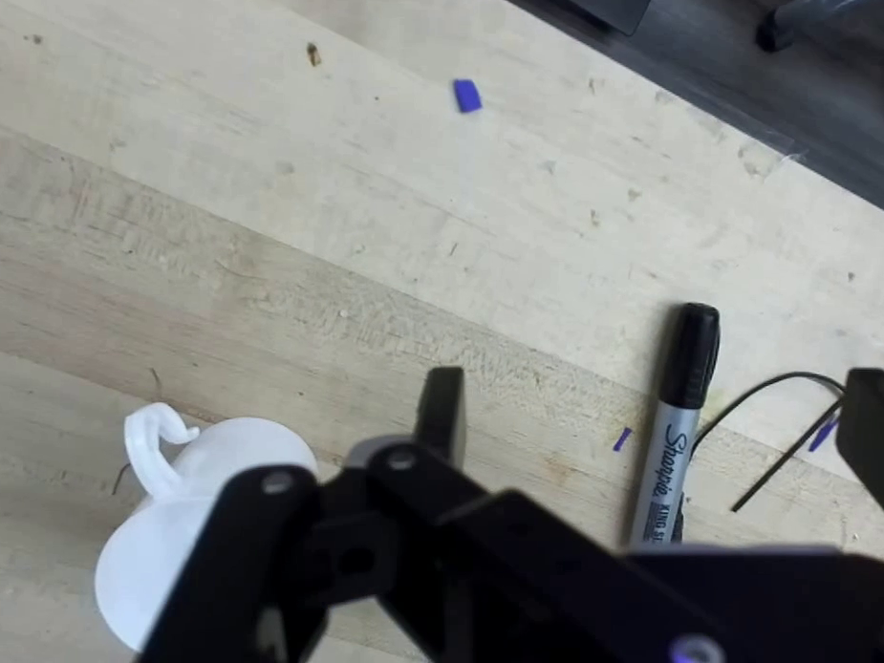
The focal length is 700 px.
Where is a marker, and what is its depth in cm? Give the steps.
Location: (670, 454)
Edge pixels: (650, 422), (696, 431)
Span in the image = √((696 − 650)² + (431 − 422)²) = 47 px
True span ≈ 2.3 cm
Distance from the camera = focal length × true span / span in the image = 700 × 2.3 / 47 = 34.3 cm
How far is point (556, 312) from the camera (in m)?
0.343
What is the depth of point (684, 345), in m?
0.341
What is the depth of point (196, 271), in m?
0.311
